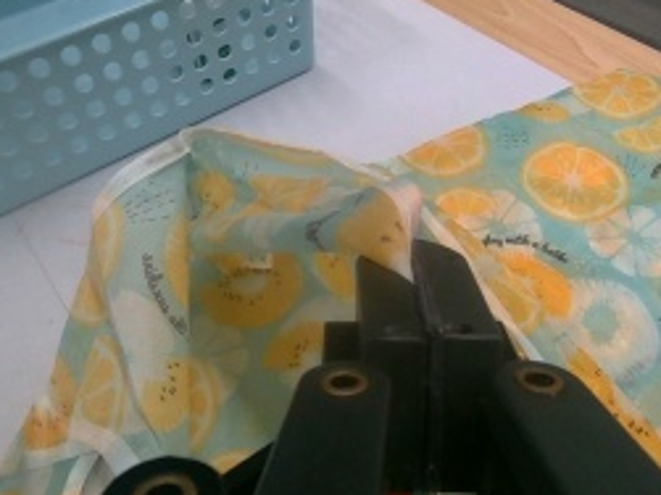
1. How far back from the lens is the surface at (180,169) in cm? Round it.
Roughly 20 cm from the viewpoint.
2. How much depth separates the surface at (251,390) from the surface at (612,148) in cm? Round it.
My estimate is 7 cm.
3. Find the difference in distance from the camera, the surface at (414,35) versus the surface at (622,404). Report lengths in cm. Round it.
The surface at (414,35) is farther by 16 cm.
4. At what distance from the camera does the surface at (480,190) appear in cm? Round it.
Maybe 28 cm.
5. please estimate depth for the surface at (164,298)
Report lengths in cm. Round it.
Maybe 19 cm.
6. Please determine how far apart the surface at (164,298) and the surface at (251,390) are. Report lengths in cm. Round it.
Straight line: 6 cm.
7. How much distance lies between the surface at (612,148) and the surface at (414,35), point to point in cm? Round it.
Roughly 15 cm in a straight line.
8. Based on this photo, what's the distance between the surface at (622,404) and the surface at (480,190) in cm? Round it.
~12 cm
